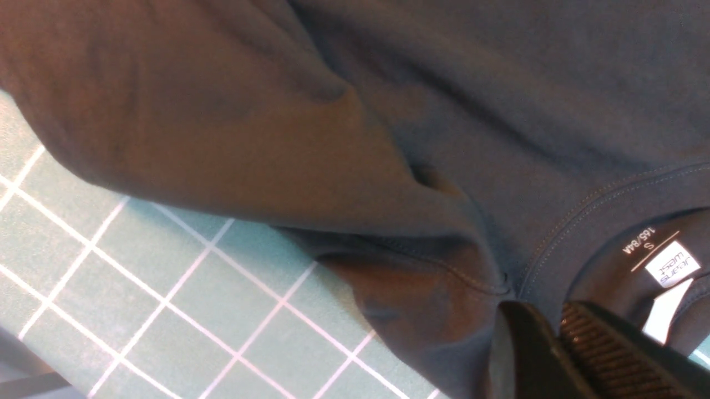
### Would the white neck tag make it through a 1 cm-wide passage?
no

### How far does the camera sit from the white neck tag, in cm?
~25.6 cm

